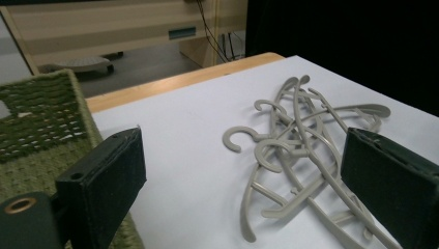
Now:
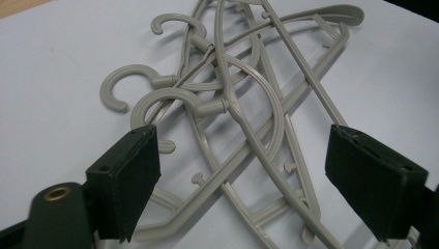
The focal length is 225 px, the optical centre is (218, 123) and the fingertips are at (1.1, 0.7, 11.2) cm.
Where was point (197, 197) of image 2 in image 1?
[295, 200]
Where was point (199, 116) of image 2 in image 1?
[291, 157]
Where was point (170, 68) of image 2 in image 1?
[263, 131]
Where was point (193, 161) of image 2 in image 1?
[284, 184]
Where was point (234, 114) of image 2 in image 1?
[313, 158]
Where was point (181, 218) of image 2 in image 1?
[287, 209]
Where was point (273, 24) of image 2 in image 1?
[329, 111]
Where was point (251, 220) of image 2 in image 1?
[330, 219]
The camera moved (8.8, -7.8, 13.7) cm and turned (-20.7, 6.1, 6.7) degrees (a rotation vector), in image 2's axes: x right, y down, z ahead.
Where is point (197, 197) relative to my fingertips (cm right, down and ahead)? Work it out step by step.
Same point in image 1: (295, 200)
Lens distortion: small
Without the rotation = (295, 200) rotated by (20.7, -6.1, -6.7) degrees = (269, 108)
Parallax in y = 108 − 197 = -89 px
Pixels from centre = 108 − 123 = -15 px
Depth = (focal length × move down − pixels from centre × move ahead) ÷ parallax = (225 × (-7.8) − (-15) × 13.7) ÷ (-89) = (-1755 − (-205.5)) ÷ (-89) = -1549.5 ÷ (-89) = 17.4 cm
Right of the camera = (x − centre x) × depth ÷ focal length = (197 − 218) × 17.4 ÷ 225 = -1.6 cm
Down from the camera = (y − centre y) × depth ÷ focal length = (197 − 123) × 17.4 ÷ 225 = 5.7 cm
From the fingertips = (right, down, depth) − fingertips = (-1.6, 5.7, 17.4) − (1.1, 0.7, 11.2) = (-2.7, 5.0, 6.2) cm
Between the fingers? no
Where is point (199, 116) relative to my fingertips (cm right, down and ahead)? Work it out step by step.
Same point in image 1: (291, 157)
Lens distortion: small
Without the rotation = (291, 157) rotated by (20.7, -6.1, -6.7) degrees = (265, 68)
Parallax in x = 265 − 199 = 66 px
Pixels from centre = 265 − 218 = 47 px
Depth = (focal length × move right − pixels from centre × move ahead) ÷ parallax = (225 × 8.8 − 47 × 13.7) ÷ 66 = (1980 − 643.9) ÷ 66 = 1336.1 ÷ 66 = 20.2 cm
Right of the camera = (x − centre x) × depth ÷ focal length = (199 − 218) × 20.2 ÷ 225 = -1.7 cm
Down from the camera = (y − centre y) × depth ÷ focal length = (116 − 123) × 20.2 ÷ 225 = -0.6 cm
From the fingertips = (right, down, depth) − fingertips = (-1.7, -0.6, 20.2) − (1.1, 0.7, 11.2) = (-2.8, -1.3, 9.0) cm
Between the fingers? no
